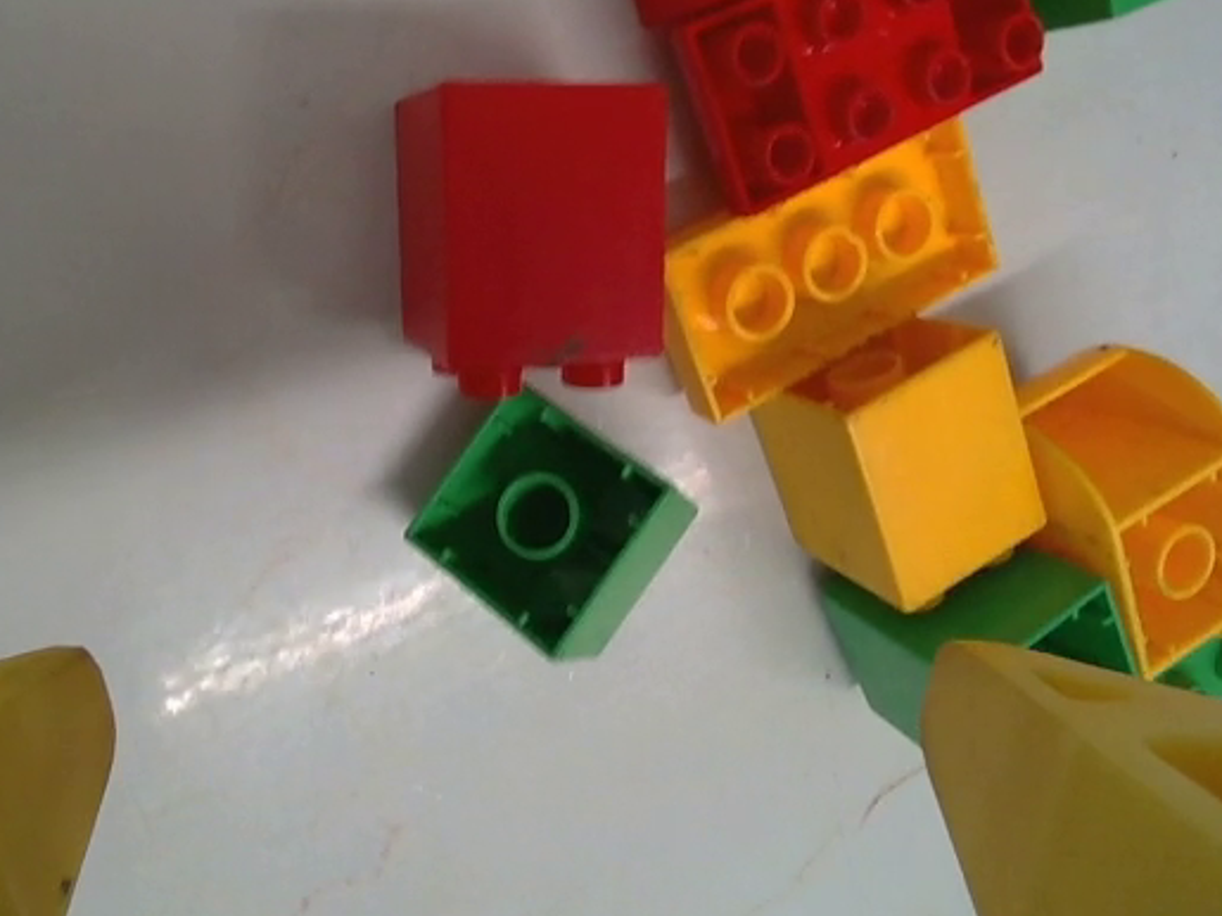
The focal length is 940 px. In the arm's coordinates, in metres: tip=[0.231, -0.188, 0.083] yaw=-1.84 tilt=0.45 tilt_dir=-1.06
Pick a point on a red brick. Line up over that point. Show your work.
Red brick: pixel (530, 226)
Spot straight below the gripper: (387, 510)
Gap right in the image ≈ 0.013 m
Gap up in the image ≈ 0.045 m
Image right, in the arm's axes = (cos(yaw), sin(yaw)) = (cos(-1.84), sin(-1.84)) = (-0.266, -0.964)
Image up, in the arm's axes = (-sin(yaw), cos(yaw)) = (0.964, -0.266)
Move = gap right × image right + gap up × image up = 0.013 × (-0.266, -0.964) + 0.045 × (0.964, -0.266) = (0.040, -0.025) m
Target = tip + move = (0.231, -0.188) + (0.040, -0.025) = (0.271, -0.213) m
Length of the move = √(0.040² + (-0.025)²) = 0.047 m
Lined up to begin with (within 0.02 m)? 0.047 ≥ 0.02, so no
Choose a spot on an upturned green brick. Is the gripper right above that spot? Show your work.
Upturned green brick: pixel (551, 525)
Spot straight below the gripper: (387, 510)
Gap right in the image ≈ 0.023 m
Gap up in the image ≈ -0.001 m
Image right, in the arm's axes = (cos(yaw), sin(yaw)) = (cos(-1.84), sin(-1.84)) = (-0.266, -0.964)
Image up, in the arm's axes = (-sin(yaw), cos(yaw)) = (0.964, -0.266)
Move = gap right × image right + gap up × image up = 0.023 × (-0.266, -0.964) + (-0.001) × (0.964, -0.266) = (-0.007, -0.022) m
Target = tip + move = (0.231, -0.188) + (-0.007, -0.022) = (0.224, -0.210) m
Length of the move = √((-0.007)² + (-0.022)²) = 0.023 m
Lined up (within 0.02 m)? 0.023 ≥ 0.02, so no
